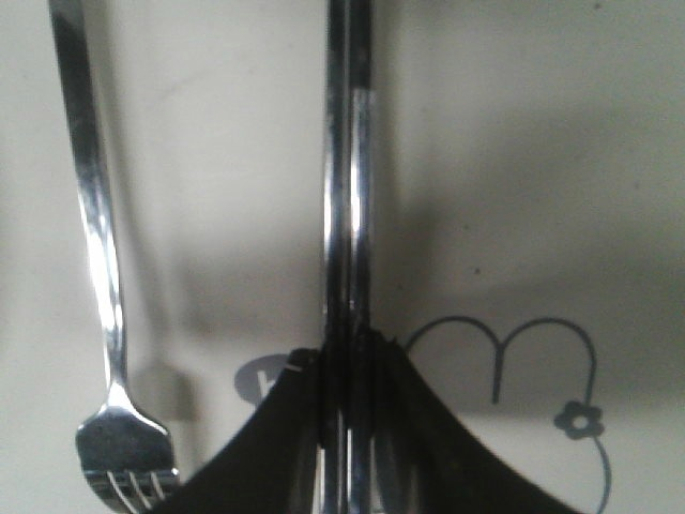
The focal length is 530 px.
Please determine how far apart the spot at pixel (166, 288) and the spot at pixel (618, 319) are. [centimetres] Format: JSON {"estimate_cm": 10.9}
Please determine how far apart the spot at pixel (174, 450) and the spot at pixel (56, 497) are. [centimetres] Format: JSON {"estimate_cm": 4.0}
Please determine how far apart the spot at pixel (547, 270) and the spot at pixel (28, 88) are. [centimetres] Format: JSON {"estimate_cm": 12.5}
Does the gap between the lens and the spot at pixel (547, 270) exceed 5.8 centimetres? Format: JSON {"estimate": true}
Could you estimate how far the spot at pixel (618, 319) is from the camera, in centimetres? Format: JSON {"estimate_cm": 12.5}
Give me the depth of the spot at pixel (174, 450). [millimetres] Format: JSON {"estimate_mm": 143}
